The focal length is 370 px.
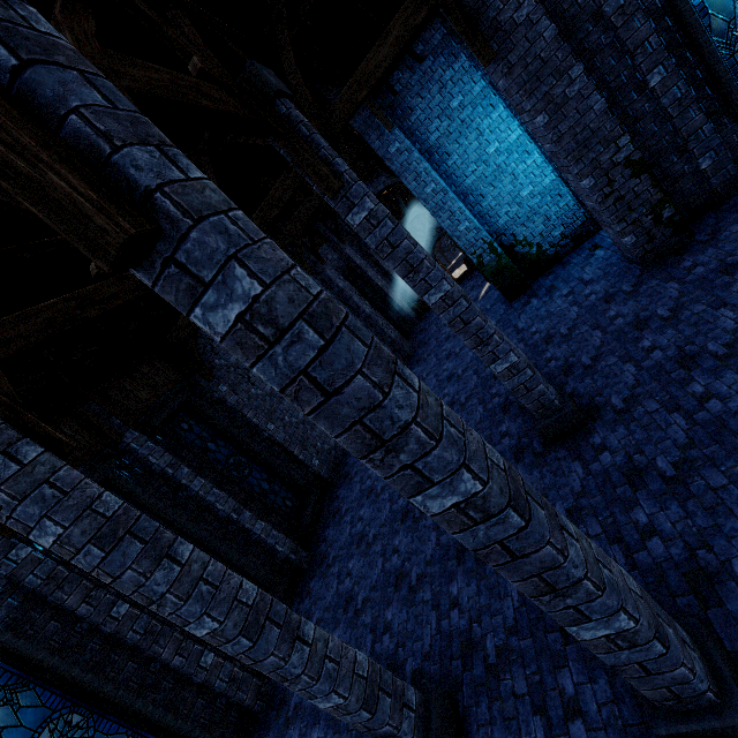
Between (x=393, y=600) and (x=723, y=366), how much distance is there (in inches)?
256

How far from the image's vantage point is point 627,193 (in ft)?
24.3

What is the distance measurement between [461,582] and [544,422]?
3.00 m

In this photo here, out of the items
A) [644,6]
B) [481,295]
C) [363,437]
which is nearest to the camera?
[363,437]

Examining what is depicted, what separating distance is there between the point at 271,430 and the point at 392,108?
1011 centimetres

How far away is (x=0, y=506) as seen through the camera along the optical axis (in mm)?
3010

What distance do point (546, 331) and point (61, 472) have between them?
9570 millimetres

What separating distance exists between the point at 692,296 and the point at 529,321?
4001mm

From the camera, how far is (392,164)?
10.6m

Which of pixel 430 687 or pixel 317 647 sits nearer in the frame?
pixel 317 647

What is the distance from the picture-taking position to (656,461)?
5004 millimetres

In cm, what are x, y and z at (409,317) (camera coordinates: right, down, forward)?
(209, -262, 1886)

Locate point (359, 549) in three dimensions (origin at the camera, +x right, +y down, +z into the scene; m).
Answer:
(-0.23, 4.33, 8.84)

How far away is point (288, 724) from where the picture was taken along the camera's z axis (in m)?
6.68

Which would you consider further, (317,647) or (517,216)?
(517,216)

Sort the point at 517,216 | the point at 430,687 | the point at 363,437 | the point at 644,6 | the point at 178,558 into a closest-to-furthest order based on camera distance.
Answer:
the point at 363,437 → the point at 178,558 → the point at 430,687 → the point at 644,6 → the point at 517,216

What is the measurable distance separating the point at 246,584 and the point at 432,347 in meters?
11.9

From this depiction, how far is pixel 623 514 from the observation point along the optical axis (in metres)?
4.85

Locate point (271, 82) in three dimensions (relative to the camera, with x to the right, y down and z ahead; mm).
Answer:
(-1220, -3589, 4621)

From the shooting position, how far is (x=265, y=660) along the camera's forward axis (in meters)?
3.69

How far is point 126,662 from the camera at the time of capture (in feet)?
21.7

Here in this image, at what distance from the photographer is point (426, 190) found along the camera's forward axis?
10.8 metres

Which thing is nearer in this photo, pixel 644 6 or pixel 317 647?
pixel 317 647
